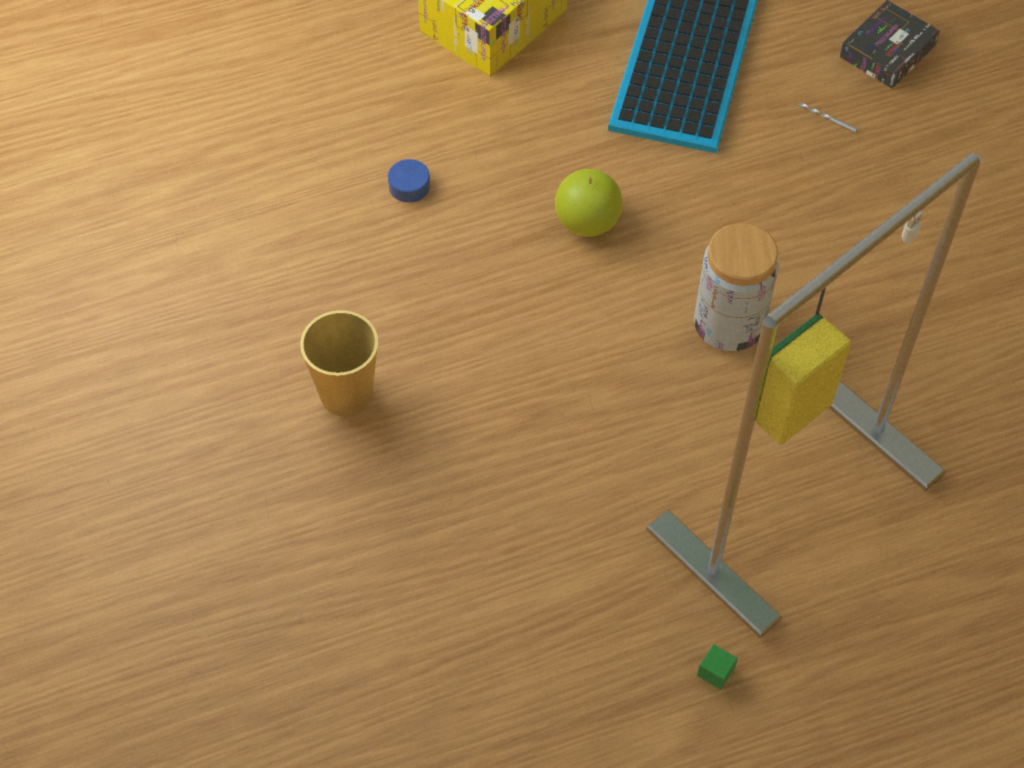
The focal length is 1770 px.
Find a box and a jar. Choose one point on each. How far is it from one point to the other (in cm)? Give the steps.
Box: pixel (889, 44), depth ≈ 210.4 cm
Jar: pixel (736, 286), depth ≈ 180.4 cm
Offset in the image plane ≈ 37.6 cm
Depth offset = 210.4 - 180.4 = 30.0 cm
Straight-line distance = √(offset in the image plane² + depth offset²) = √(37.6² + 30.0²) = 48.1 cm
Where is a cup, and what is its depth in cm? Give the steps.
Pixel: (340, 353)
Edges: (327, 313), (365, 408)
Size in the image = √((365 - 327)² + (408 - 313)²) = 102 px
True size ≈ 10.9 cm
Distance = focal length · true size / size in the image = 1770 · 10.9 / 102 = 189.1 cm
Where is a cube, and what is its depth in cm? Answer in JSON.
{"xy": [717, 666], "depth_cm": 168.3}
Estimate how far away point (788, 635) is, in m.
1.730
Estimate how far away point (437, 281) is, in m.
1.952
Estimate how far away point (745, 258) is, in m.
1.802
